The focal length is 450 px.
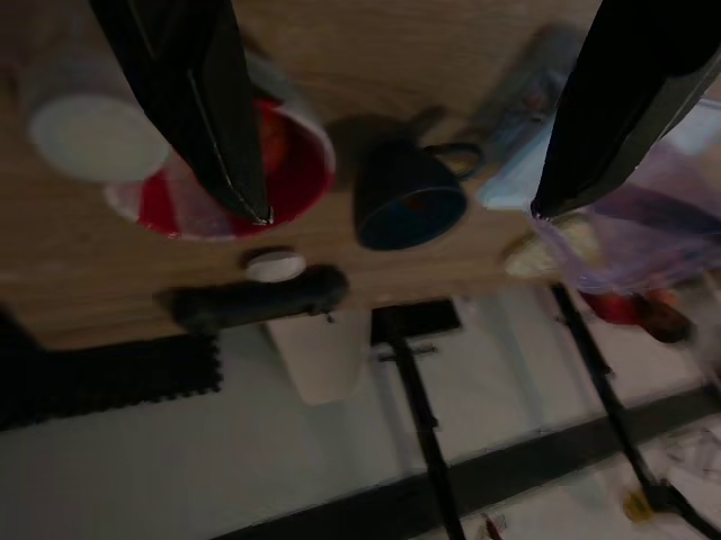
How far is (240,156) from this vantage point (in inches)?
3.31

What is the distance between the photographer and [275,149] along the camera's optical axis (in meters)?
0.32

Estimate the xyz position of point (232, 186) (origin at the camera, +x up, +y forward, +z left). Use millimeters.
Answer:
(17, 83, 24)

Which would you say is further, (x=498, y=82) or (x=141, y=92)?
(x=498, y=82)

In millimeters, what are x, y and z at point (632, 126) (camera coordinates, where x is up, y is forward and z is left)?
(25, 72, -44)

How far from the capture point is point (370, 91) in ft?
1.02

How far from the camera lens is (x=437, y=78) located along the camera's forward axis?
31.7 cm

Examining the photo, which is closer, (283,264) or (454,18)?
(454,18)

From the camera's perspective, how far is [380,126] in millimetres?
347

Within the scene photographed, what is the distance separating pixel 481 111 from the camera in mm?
361

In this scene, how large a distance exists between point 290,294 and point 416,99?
0.29 metres

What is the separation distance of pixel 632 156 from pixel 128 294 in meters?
0.53

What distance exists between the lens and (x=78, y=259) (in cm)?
41.4

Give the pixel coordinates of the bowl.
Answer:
(295, 169)

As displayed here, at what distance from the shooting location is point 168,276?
0.48 m

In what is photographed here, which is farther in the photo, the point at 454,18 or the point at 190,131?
the point at 454,18

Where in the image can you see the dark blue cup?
[406, 203]

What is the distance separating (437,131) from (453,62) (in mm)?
69

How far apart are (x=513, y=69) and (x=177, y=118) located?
0.32m
